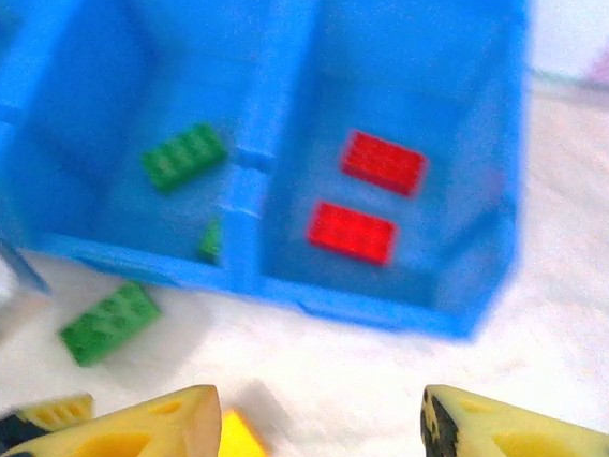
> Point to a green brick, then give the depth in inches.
(183,157), 13.3 inches
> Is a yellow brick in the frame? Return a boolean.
True
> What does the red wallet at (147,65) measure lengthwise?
Not in the image
